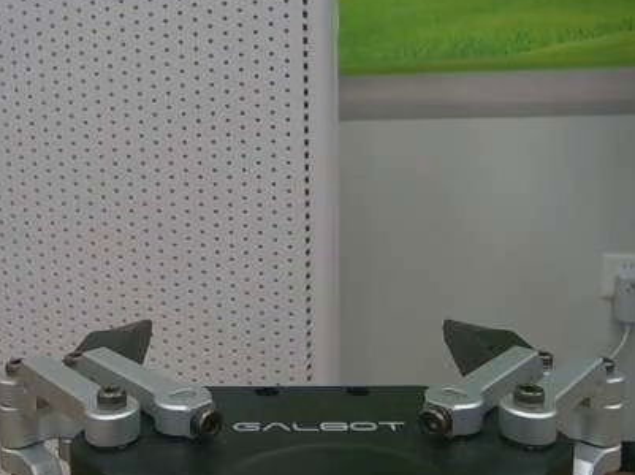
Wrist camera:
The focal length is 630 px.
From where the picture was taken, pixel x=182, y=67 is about 67 centimeters away.
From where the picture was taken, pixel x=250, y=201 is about 70 centimeters away.
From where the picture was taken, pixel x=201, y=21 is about 66 centimeters away.
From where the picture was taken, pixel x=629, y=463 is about 123 centimeters away.
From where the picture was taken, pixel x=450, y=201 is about 120 centimeters away.
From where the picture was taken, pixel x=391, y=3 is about 112 centimeters away.
